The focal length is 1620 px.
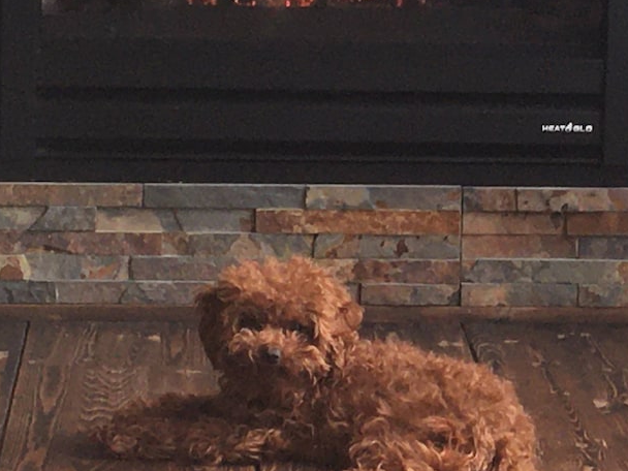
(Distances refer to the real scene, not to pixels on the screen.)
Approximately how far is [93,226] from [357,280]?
1.35 ft

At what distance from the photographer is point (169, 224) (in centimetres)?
248

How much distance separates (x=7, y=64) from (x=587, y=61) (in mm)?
866

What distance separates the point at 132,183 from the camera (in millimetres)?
2461

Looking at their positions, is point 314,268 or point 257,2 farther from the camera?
point 257,2

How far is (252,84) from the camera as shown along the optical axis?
2.41m

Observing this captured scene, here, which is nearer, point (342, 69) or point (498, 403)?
point (498, 403)

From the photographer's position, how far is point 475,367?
1880 millimetres

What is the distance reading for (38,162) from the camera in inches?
96.5

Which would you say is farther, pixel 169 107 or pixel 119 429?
pixel 169 107

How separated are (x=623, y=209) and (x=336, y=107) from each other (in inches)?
18.5

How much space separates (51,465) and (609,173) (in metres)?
1.04

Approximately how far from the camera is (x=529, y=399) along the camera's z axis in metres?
2.13

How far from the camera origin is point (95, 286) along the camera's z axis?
8.17 feet

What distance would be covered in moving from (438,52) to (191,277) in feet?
1.67

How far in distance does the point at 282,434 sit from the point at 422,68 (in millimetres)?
773

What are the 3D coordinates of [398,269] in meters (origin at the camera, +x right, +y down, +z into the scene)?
(0.13, 0.05, 2.50)

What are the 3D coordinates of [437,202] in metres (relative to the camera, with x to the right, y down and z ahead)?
(0.19, -0.05, 2.48)

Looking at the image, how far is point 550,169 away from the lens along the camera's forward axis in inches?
97.7

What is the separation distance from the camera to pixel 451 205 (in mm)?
2481

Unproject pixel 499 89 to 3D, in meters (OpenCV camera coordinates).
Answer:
(0.28, -0.22, 2.42)
